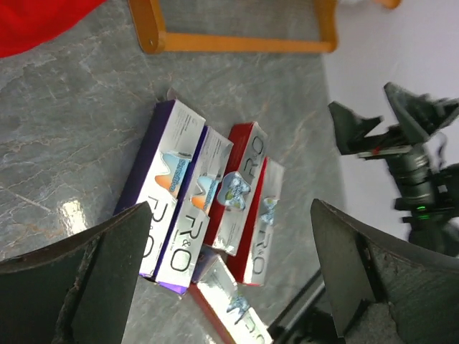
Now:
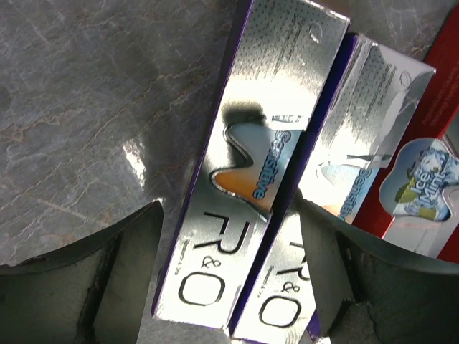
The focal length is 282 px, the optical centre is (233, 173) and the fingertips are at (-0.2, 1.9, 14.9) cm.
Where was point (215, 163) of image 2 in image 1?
[155, 170]
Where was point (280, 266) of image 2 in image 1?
[181, 229]
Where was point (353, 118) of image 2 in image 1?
[208, 158]
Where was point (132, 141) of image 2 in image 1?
[94, 162]
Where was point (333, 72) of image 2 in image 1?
[200, 138]
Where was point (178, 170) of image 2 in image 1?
[118, 182]
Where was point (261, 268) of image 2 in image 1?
[172, 231]
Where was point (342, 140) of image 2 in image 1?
[205, 167]
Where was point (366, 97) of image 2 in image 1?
[212, 150]
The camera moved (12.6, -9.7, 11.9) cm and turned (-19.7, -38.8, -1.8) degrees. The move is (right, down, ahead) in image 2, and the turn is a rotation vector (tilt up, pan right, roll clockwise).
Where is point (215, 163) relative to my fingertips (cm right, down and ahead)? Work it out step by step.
In image 1: (155, 170)
Lens distortion: small
With the camera's turn undone = (155, 170) rotated by (19.7, 38.8, 1.8) degrees = (360, 62)
Shift in x = 360 - 215 = 145 px
Pixels from centre = 360 - 233 = 127 px
Depth = (focal length * move right - pixels from centre * move ahead) / shift = (282 * 12.6 - 127 * 11.9) / 145 = (3553.2 - 1511.3) / 145 = 2041.9 / 145 = 14.1 cm
Right of the camera = (x - centre x) * depth / focal length = (215 - 233) * 14.1 / 282 = -0.9 cm
Down from the camera = (y - centre y) * depth / focal length = (163 - 173) * 14.1 / 282 = -0.5 cm
Offset = (right, down, depth) - fingertips = (-0.9, -0.5, 14.1) - (-0.2, 1.9, 14.9) = (-0.7, -2.4, -0.8) cm
Between the fingers? no
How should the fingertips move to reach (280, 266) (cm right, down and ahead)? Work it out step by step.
In image 1: (181, 229)
Lens distortion: small
With the camera's turn undone = (181, 229) rotated by (19.7, 38.8, 1.8) degrees = (387, 129)
Shift in y = 129 - 266 = -137 px
Pixels from centre = 129 - 173 = -44 px
Depth = (focal length * move down - pixels from centre * move ahead) / shift = (282 * (-9.7) - (-44) * 11.9) / (-137) = (-2735.4 - (-523.6)) / (-137) = -2211.8 / (-137) = 16.1 cm
Right of the camera = (x - centre x) * depth / focal length = (280 - 233) * 16.1 / 282 = 2.7 cm
Down from the camera = (y - centre y) * depth / focal length = (266 - 173) * 16.1 / 282 = 5.3 cm
Offset = (right, down, depth) - fingertips = (2.7, 5.3, 16.1) - (-0.2, 1.9, 14.9) = (2.9, 3.4, 1.2) cm
Between the fingers? no
